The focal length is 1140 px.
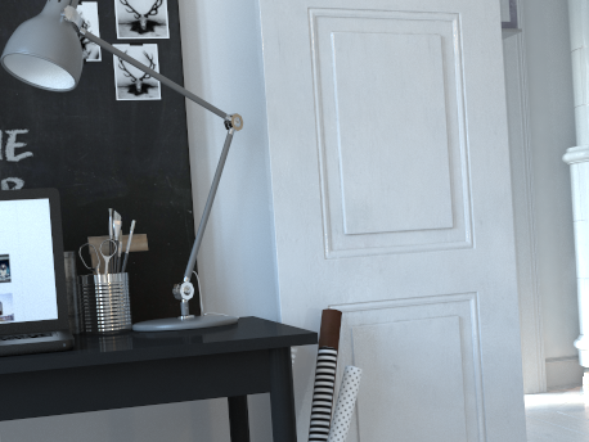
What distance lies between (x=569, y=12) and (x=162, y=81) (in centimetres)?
416

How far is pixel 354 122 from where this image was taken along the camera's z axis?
110 inches

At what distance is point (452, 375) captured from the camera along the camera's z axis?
2.87m

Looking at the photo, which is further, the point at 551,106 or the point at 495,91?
the point at 551,106

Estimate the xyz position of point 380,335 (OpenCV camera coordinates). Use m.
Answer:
(0.21, 0.28, 2.80)

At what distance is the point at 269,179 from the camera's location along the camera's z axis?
8.96 ft

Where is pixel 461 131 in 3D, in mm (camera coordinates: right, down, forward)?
(428, -230, 2917)

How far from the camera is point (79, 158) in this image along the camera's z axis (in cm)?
274

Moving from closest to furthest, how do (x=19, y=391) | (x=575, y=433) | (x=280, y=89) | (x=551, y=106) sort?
(x=19, y=391) → (x=280, y=89) → (x=575, y=433) → (x=551, y=106)

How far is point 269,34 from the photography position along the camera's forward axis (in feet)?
8.96

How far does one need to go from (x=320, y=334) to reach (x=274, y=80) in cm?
61

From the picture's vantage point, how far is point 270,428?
2.88 metres

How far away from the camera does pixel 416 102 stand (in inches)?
113

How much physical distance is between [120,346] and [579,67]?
4.51 metres

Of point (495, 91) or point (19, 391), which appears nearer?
point (19, 391)

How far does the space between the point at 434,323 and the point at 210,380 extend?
90cm

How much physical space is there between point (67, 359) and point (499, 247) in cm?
132

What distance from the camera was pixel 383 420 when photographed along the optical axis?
2.80m

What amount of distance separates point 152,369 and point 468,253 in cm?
109

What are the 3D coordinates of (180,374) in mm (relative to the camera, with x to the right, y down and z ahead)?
(-207, 282, 2112)

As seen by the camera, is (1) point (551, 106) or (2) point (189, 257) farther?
(1) point (551, 106)

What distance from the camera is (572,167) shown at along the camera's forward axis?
612 cm

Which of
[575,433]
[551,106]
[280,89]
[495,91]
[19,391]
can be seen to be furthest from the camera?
[551,106]
